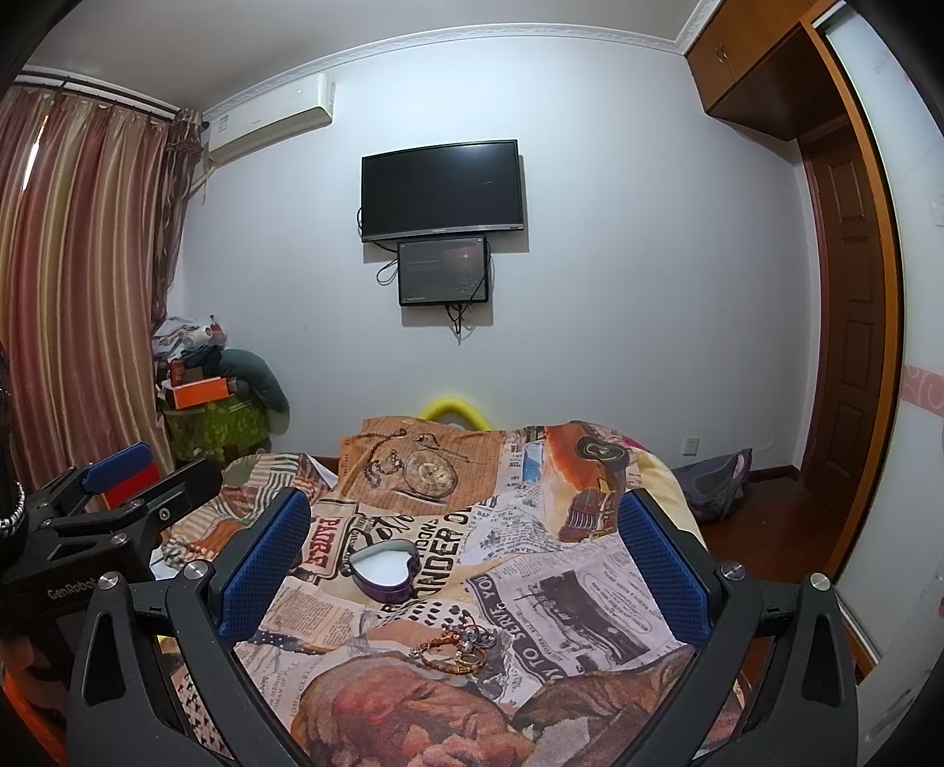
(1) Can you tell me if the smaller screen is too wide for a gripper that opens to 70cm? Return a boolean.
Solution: False
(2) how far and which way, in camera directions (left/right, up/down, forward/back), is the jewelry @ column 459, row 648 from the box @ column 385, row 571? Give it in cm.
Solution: 10.2cm right, then 0.8cm down, then 15.3cm back.
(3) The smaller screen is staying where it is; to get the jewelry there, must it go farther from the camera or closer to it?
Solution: Farther.
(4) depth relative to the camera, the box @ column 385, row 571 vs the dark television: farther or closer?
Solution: Closer.
